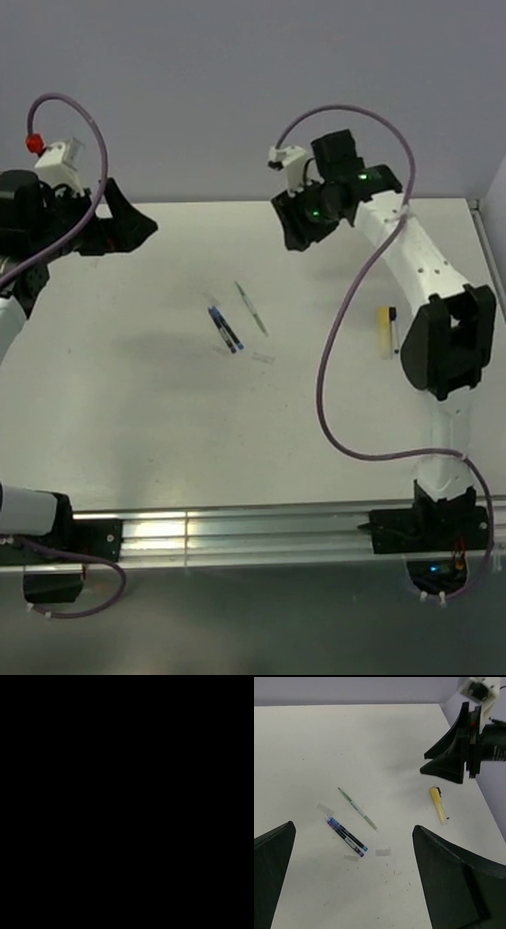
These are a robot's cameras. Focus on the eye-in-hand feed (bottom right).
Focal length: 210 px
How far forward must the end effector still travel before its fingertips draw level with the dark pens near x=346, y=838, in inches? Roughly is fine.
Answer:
6 inches
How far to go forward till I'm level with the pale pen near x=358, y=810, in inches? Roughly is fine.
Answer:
9 inches
